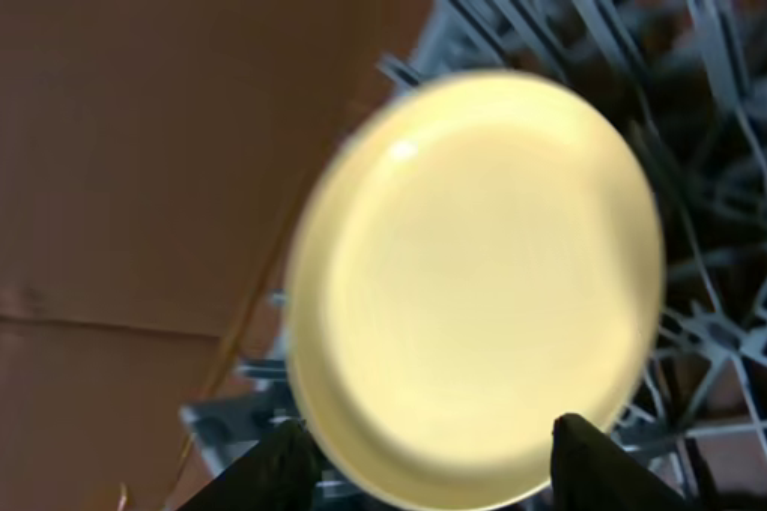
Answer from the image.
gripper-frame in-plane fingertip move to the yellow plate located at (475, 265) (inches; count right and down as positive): 1.1, 1.2
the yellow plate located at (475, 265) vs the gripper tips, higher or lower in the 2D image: higher
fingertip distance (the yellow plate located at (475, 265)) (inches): 5.8
